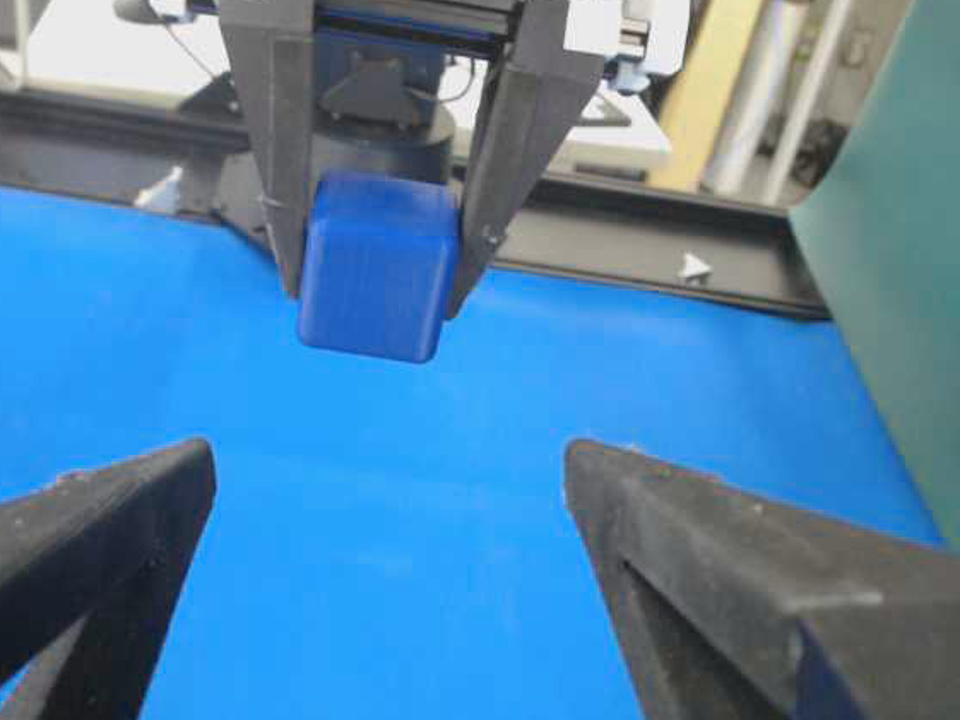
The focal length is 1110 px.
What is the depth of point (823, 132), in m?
2.877
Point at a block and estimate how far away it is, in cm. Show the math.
Pixel: (384, 245)
Edges: (306, 255), (451, 278)
Apparent size = √((451 − 306)² + (278 − 255)²) = 147 px
True size ≈ 3.5 cm
Distance from the camera = focal length × true size / apparent size = 1110 × 3.5 / 147 = 26.4 cm
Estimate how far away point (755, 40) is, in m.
2.516
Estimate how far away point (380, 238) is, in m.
0.261
